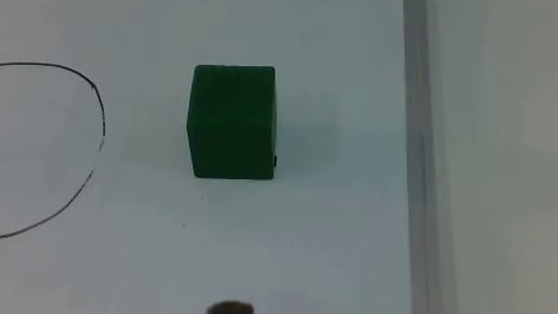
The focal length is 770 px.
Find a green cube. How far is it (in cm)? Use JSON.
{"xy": [231, 112], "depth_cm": 43.3}
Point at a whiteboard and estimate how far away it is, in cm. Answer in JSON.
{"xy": [93, 298], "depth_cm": 42.1}
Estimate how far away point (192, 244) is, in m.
0.44
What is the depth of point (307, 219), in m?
0.45
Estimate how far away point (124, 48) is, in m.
0.55
